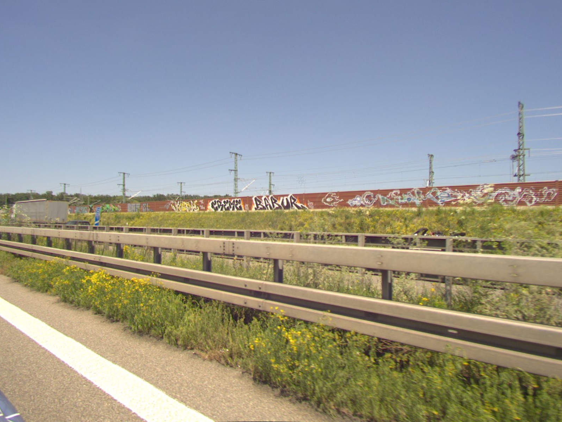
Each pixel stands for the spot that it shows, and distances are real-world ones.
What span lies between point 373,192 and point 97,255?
110 ft

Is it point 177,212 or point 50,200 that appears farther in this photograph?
point 177,212

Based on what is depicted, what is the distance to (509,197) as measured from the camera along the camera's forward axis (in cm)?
3170

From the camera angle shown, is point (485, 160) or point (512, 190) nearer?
point (512, 190)

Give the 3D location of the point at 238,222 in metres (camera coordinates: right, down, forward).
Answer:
(-5.76, 1.51, 46.76)

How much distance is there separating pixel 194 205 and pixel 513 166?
4497cm

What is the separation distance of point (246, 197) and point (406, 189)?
2317 cm

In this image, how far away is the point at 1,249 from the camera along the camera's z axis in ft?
33.2

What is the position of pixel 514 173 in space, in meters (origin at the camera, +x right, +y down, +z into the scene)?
(25.43, -3.98, 39.72)

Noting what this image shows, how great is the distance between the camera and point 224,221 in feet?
160

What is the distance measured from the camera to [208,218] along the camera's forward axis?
2059 inches

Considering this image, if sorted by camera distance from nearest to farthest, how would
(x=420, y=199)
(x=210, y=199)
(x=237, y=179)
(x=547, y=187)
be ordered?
(x=547, y=187) → (x=420, y=199) → (x=210, y=199) → (x=237, y=179)

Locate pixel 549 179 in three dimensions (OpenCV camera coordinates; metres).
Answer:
(22.02, -2.52, 29.97)

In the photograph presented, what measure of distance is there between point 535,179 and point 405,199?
10745 mm

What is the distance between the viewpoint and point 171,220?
57.3 meters

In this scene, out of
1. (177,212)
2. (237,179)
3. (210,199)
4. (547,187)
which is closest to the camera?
(547,187)

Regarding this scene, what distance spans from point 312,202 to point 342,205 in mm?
4176

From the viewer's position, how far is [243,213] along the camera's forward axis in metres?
49.4

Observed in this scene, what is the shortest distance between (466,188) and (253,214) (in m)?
25.5

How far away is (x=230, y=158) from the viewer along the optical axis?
2579 inches

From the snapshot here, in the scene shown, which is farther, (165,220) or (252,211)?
(165,220)

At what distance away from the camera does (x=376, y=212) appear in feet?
122

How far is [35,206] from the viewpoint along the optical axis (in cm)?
4487
